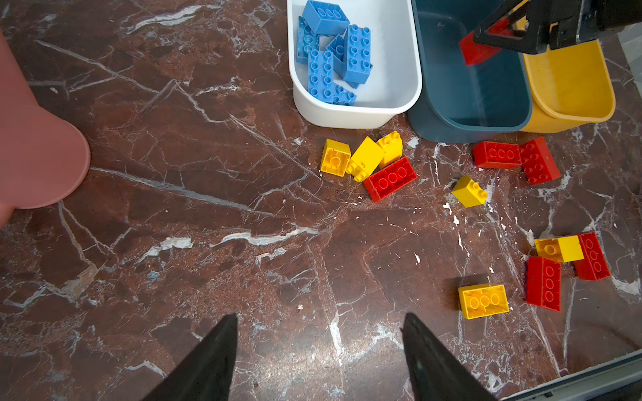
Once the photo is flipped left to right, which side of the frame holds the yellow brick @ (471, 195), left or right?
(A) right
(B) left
(B) left

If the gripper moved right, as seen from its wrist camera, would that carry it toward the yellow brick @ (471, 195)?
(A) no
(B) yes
(B) yes

